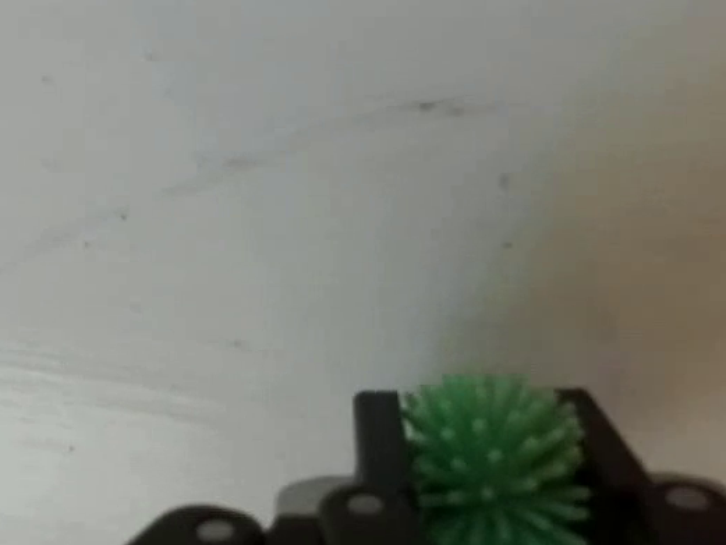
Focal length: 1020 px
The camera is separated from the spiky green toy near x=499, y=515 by 6in.
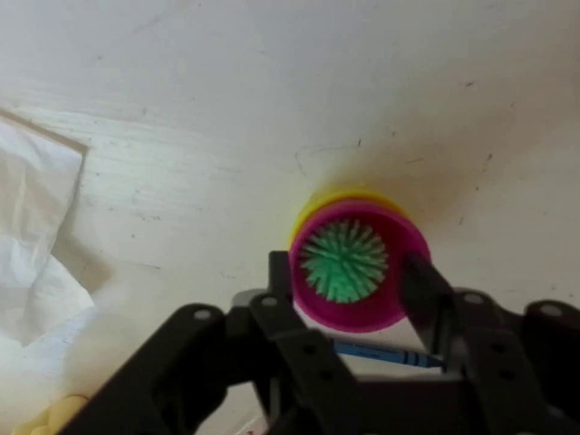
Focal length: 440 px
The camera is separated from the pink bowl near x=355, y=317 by 8in.
